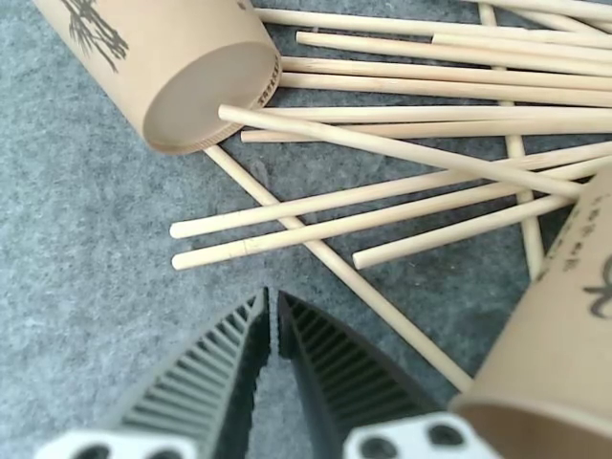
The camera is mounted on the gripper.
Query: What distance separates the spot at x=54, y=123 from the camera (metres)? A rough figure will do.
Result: 0.18
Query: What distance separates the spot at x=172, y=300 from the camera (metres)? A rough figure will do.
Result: 0.16
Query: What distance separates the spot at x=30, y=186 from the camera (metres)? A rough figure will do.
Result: 0.17
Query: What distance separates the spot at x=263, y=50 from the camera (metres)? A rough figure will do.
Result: 0.14
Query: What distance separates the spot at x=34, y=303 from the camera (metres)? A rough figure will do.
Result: 0.16
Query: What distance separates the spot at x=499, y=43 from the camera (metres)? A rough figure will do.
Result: 0.17
